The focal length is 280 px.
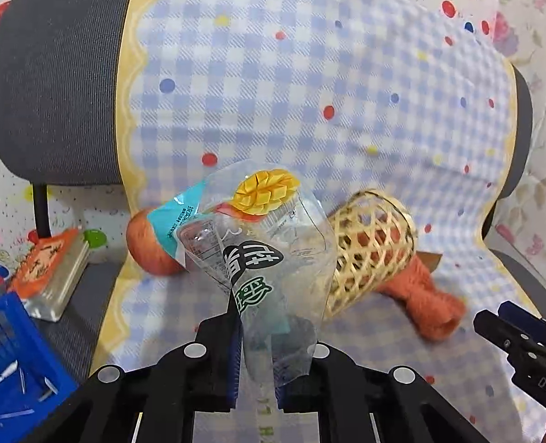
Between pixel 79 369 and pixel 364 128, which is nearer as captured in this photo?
pixel 79 369

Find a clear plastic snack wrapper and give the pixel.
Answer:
[252, 235]

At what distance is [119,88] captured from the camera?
0.698ft

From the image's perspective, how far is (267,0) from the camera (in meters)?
0.209

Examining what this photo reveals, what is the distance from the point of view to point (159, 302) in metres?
0.241

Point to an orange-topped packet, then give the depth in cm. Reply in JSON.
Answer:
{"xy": [47, 272], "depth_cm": 19.9}

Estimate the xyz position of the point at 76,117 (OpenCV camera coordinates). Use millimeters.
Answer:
(-190, -104, 212)

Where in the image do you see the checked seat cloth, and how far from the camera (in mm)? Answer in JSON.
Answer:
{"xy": [298, 75], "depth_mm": 239}

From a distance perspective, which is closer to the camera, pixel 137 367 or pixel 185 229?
pixel 185 229

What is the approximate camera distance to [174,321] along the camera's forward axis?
0.227 m

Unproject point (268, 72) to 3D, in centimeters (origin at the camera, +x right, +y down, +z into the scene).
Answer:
(-0.3, -13.8, 23.4)

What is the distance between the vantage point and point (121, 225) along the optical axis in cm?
39.9

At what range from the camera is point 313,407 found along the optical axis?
6.4cm

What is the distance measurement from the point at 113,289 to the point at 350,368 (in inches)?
10.01

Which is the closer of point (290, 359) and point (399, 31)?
point (290, 359)

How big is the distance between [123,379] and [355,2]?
350 millimetres

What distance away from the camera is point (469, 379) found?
0.192 m

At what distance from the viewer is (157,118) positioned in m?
0.234

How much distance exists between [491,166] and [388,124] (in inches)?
9.38

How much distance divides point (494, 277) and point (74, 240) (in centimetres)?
57.8
